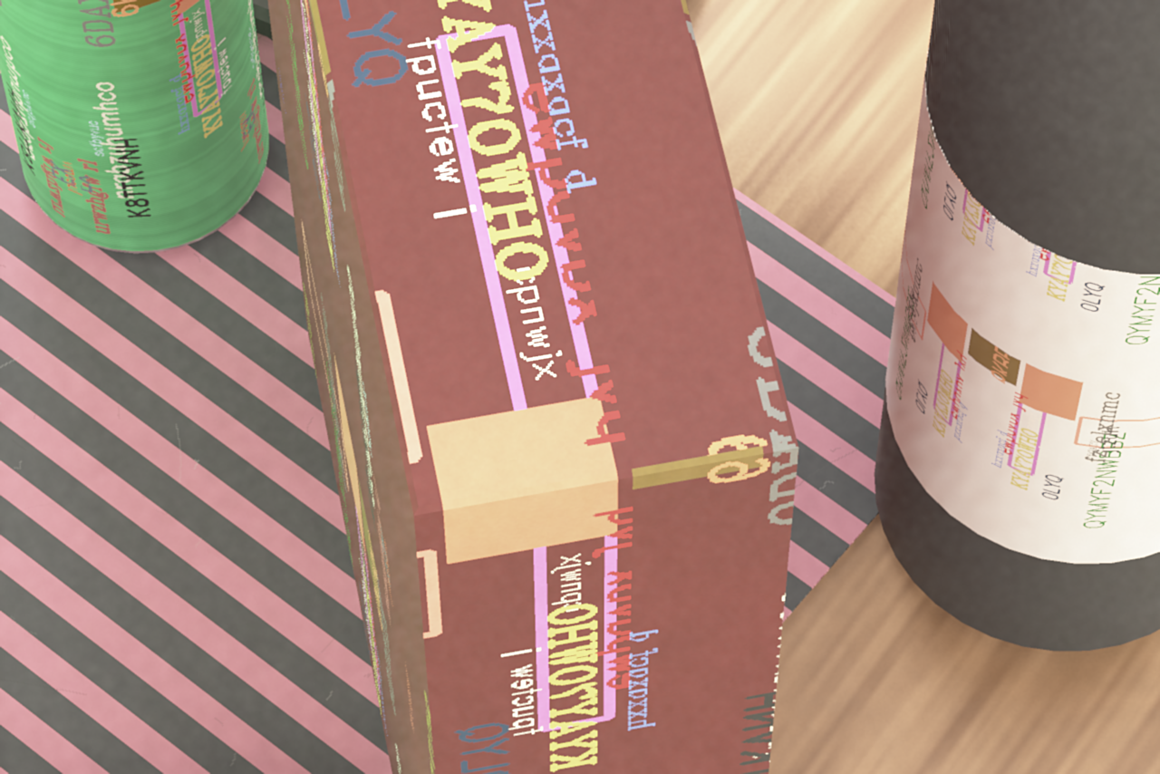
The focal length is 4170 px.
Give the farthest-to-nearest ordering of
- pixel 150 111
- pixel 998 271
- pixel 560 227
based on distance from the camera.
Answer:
pixel 150 111 > pixel 998 271 > pixel 560 227

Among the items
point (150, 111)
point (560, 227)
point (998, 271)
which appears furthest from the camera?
point (150, 111)

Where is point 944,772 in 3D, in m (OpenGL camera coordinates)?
(0.073, -0.077, -0.829)

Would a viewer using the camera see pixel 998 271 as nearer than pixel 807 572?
Yes

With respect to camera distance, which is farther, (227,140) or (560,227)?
(227,140)

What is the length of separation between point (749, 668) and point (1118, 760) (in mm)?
232

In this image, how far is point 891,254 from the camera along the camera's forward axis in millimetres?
886

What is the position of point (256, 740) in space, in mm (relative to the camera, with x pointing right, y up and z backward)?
(-64, -71, -831)

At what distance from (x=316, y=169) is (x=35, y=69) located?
0.17 meters

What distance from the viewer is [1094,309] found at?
0.72 meters

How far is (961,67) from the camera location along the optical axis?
694 mm

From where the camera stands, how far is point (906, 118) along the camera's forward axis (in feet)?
2.96

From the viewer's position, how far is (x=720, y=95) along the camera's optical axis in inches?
35.66

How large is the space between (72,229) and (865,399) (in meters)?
0.17

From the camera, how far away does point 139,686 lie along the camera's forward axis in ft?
2.75

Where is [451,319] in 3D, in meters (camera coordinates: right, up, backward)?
(-0.017, 0.009, -0.565)

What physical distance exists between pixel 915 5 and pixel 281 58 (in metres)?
0.21

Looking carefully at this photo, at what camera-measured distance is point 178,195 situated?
864 mm

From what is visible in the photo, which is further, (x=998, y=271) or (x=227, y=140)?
(x=227, y=140)

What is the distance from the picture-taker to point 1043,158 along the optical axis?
689 millimetres

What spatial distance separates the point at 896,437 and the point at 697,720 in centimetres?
19.8

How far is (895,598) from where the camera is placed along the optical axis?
2.780ft

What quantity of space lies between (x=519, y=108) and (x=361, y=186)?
25 millimetres
